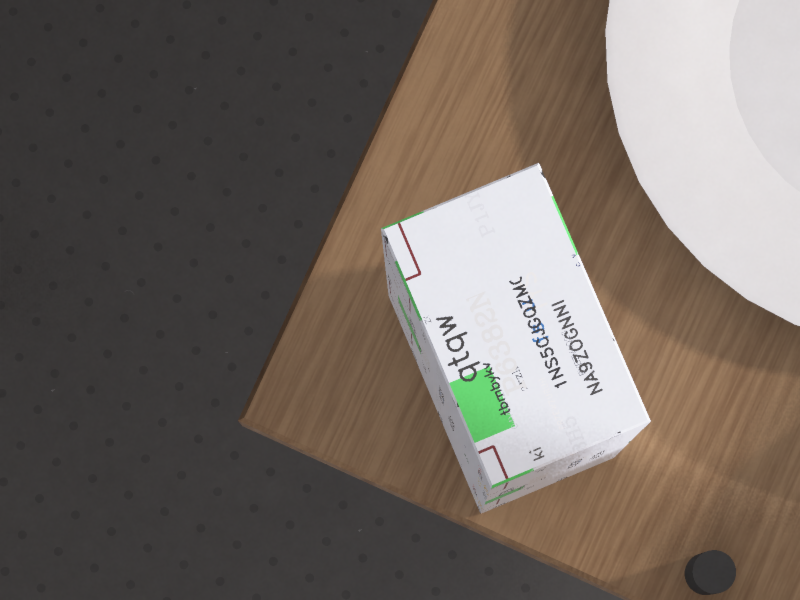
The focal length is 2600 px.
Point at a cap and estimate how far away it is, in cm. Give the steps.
Location: (710, 572)
Opposite edges: (685, 572), (735, 572)
Apparent size = 735 − 685 = 50 px
Actual size ≈ 1.9 cm
Distance = focal length × actual size / apparent size = 2600 × 1.9 / 50 = 98.8 cm
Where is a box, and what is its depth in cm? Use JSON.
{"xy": [510, 338], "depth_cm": 83.6}
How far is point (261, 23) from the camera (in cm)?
181.9
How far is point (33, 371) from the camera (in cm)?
178.9
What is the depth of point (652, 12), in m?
1.004
